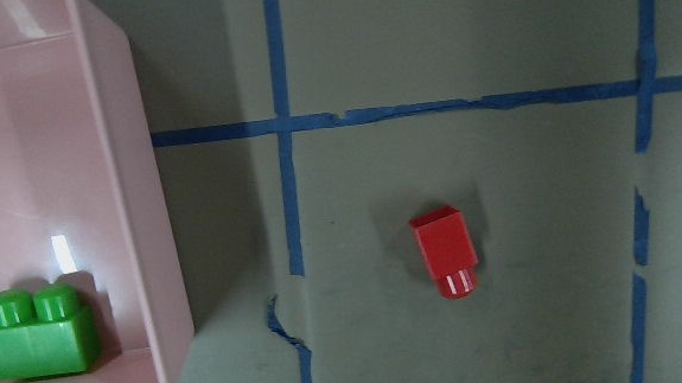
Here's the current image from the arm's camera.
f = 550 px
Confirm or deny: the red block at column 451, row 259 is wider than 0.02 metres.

yes

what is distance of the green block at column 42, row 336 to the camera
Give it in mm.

Roughly 367 millimetres.

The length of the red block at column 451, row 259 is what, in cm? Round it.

I'd say 6 centimetres.

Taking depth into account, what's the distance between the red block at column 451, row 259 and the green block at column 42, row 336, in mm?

Looks like 275 millimetres.

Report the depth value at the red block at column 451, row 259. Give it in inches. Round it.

The depth is 14 inches.

